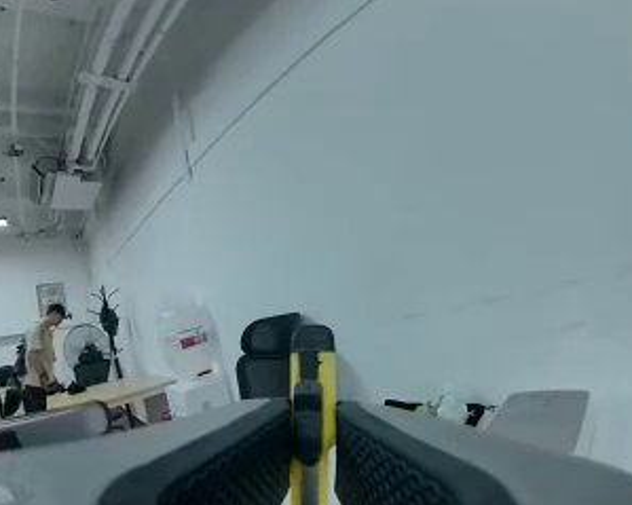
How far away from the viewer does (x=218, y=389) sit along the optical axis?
5.568ft

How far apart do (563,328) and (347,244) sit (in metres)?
0.718

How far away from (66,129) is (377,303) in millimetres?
2968

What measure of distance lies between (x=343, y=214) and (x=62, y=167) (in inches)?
116.64

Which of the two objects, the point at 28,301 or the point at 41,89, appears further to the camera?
the point at 28,301

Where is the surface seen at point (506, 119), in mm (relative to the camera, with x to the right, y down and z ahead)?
(509, -357, 743)

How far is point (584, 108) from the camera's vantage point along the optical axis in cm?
60.7

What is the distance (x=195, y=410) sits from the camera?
62.55 inches

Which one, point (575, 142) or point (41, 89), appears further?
point (41, 89)

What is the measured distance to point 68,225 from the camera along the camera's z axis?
12.958ft

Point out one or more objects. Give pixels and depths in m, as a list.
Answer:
- grey lid [537, 421]: 0.544 m
- yellow utility knife [311, 461]: 0.101 m

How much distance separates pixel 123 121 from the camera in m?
2.778

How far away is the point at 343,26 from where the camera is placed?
3.467 feet

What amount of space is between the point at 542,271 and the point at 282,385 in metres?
1.015

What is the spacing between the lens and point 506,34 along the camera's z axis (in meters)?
0.703

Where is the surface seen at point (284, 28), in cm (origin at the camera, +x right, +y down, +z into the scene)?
(-14.6, -101.2, 126.6)

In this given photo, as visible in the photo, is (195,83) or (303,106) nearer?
(303,106)

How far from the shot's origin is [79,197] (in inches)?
114.36
